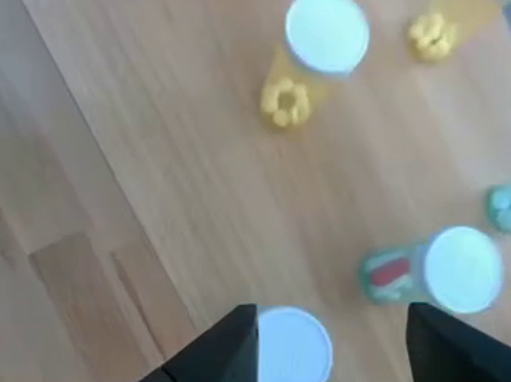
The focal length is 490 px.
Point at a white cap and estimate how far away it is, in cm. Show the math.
Location: (325, 24)
Edges: (286, 32), (368, 32)
Span in pixels = 368 - 286 = 82 px
Real span ≈ 2.6 cm
Distance from the camera = focal length · real span / span in pixels = 490 · 2.6 / 82 = 15.5 cm
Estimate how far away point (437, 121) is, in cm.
22.5
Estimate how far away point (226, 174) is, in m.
0.20
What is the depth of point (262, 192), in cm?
20.2
